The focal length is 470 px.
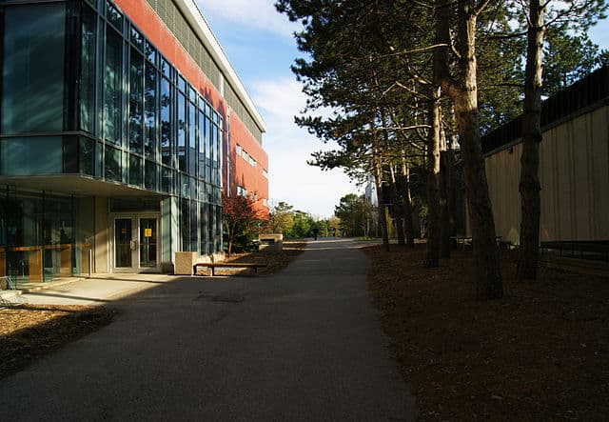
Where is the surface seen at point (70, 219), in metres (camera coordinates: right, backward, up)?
(-7.88, -15.77, -0.29)

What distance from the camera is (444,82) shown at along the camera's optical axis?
889 centimetres

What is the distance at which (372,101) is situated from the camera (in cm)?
1518

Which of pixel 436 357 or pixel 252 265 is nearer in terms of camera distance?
pixel 436 357

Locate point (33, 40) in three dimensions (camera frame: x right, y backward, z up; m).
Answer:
(-6.78, -11.71, 4.26)

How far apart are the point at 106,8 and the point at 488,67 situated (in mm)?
11699

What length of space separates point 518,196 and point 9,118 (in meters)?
16.3

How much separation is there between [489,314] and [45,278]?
12.8 meters

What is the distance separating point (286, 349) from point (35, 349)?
12.0 ft

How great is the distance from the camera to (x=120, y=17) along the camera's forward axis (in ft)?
45.6

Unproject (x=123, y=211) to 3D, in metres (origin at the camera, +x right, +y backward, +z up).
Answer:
(-6.68, -17.23, 0.00)

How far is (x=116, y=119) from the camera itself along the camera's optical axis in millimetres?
13414

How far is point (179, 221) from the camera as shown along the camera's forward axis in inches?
718

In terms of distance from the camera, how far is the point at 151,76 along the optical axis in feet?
52.8

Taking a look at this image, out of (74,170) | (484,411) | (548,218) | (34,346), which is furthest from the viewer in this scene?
(548,218)

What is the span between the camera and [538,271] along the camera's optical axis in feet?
36.8

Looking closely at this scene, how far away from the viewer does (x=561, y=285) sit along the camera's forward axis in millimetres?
8797

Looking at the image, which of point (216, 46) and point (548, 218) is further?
point (216, 46)

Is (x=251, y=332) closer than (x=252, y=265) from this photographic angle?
Yes

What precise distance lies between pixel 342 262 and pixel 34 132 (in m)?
13.5

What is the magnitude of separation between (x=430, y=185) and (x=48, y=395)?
13744 mm

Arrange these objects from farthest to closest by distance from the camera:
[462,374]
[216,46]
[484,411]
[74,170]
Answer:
[216,46] > [74,170] > [462,374] > [484,411]

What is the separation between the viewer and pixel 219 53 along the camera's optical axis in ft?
101
